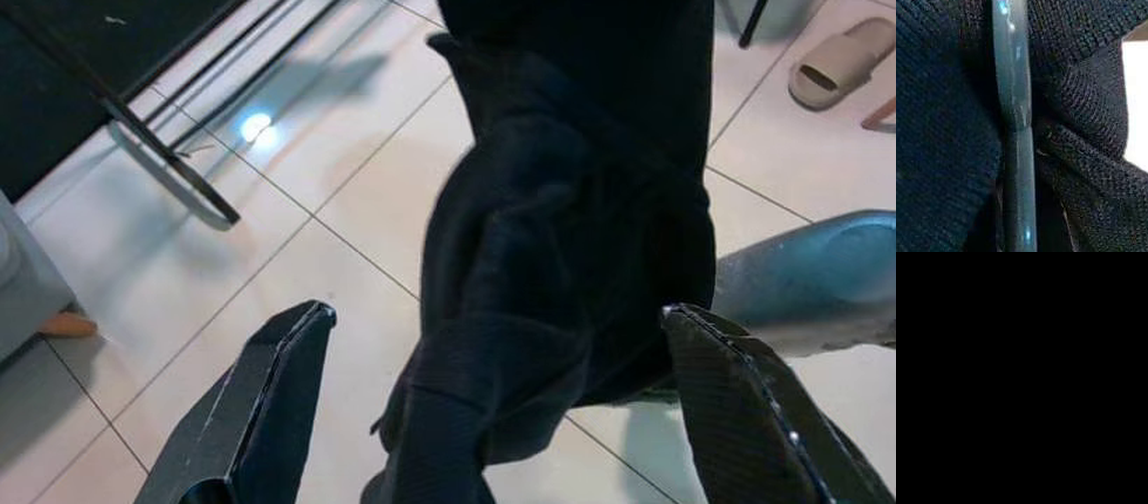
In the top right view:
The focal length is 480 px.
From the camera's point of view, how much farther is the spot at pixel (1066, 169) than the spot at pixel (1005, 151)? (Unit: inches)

Around 0.9 inches, I think.

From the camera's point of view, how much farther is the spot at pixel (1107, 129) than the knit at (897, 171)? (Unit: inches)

Around 0.9 inches, I think.

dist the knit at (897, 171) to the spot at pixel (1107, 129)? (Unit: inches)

1.6 inches

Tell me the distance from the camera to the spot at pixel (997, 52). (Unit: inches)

Depth: 2.6 inches.

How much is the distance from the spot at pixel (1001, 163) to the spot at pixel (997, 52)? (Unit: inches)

I'd say 0.6 inches.

